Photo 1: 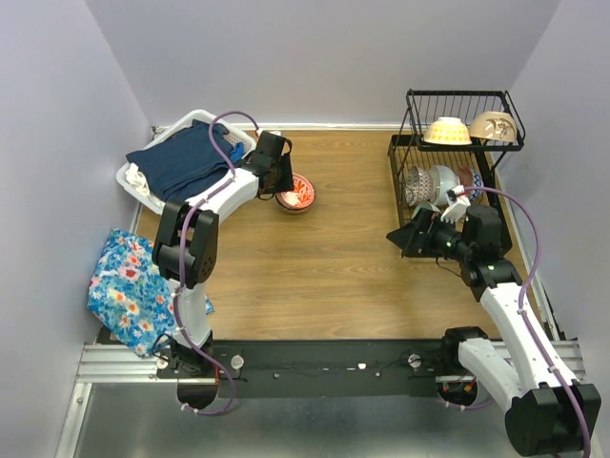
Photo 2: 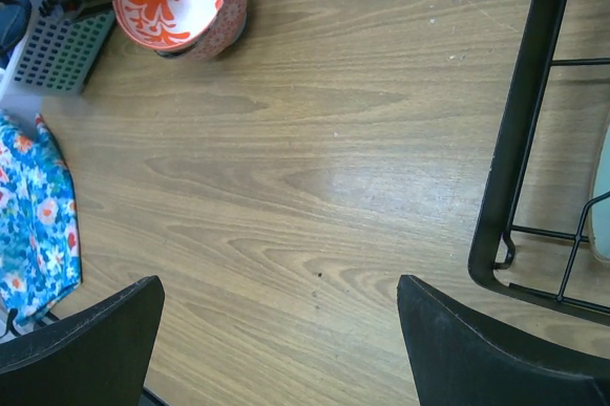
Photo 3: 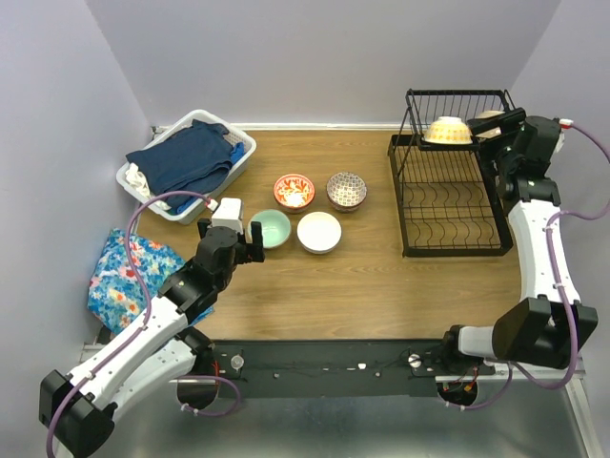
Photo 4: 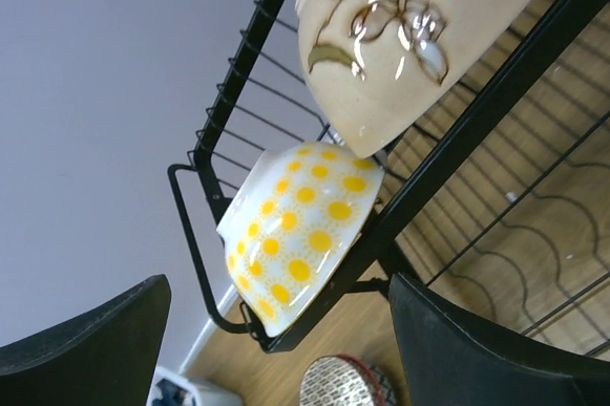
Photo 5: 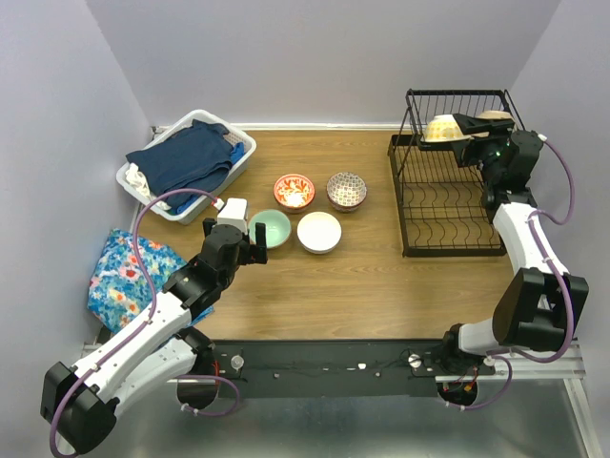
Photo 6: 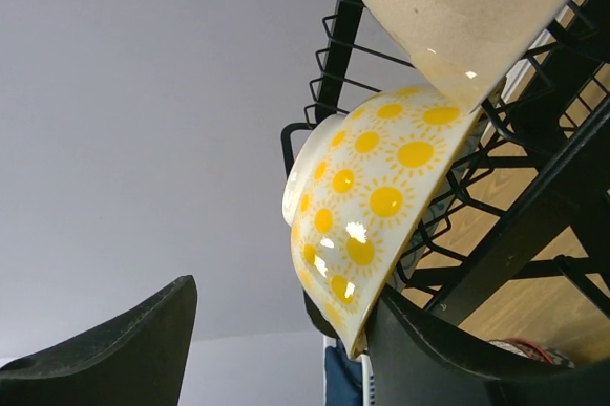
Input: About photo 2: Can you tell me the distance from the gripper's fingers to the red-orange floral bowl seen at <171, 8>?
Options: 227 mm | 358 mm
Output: 358 mm
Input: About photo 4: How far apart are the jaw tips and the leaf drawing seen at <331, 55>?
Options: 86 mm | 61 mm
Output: 86 mm
